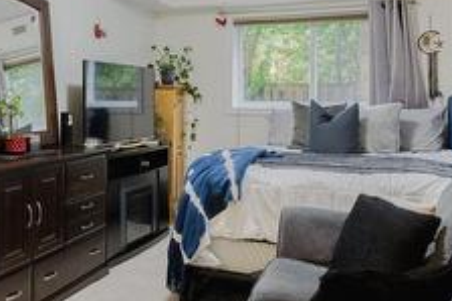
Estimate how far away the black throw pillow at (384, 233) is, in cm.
185.1
